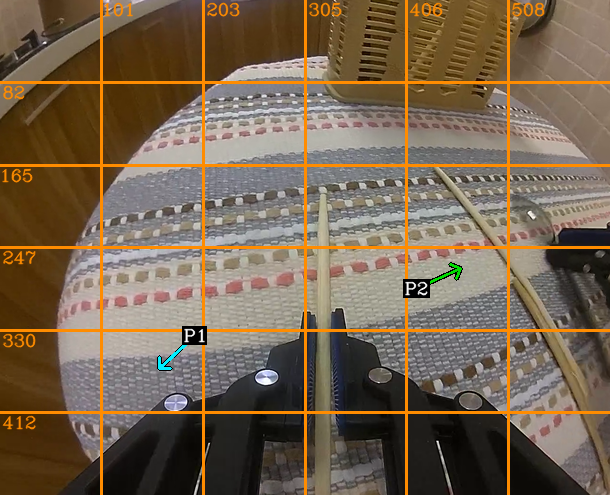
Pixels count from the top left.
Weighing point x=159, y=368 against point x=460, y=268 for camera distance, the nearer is point x=159, y=368.
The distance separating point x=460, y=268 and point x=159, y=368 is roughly 16.9 cm.
